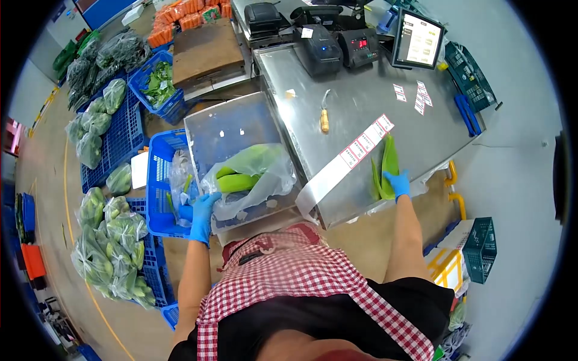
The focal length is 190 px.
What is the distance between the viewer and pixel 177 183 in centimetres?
120.5

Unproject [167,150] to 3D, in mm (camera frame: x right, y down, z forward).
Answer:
(-909, -216, 1214)

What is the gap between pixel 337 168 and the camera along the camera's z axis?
0.632 m

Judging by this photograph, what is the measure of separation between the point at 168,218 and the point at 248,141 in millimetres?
914

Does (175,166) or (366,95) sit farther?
(175,166)

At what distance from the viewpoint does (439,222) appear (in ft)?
4.678

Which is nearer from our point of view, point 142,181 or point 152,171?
point 152,171

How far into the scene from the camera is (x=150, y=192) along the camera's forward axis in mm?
982

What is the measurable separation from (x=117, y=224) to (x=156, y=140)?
702 mm

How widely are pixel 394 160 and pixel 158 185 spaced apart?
1385 millimetres

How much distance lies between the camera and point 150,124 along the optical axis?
1.360 m

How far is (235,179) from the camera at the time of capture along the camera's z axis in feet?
2.278

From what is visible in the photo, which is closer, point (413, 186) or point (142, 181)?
point (413, 186)

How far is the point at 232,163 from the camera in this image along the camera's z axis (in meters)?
0.626

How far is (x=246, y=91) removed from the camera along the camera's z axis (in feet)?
4.519

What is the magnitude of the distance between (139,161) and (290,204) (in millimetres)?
1335

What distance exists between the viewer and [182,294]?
30.1 centimetres

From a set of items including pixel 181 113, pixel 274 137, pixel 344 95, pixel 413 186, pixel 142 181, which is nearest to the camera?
pixel 344 95

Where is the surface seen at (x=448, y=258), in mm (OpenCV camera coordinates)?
(1394, 685, 1002)

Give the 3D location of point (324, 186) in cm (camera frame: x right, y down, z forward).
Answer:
(13.2, 2.4, 60.7)

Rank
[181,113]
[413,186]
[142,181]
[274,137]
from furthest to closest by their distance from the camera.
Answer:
[181,113], [142,181], [413,186], [274,137]

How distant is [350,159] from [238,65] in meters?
0.900

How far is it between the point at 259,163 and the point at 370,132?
1.492 ft
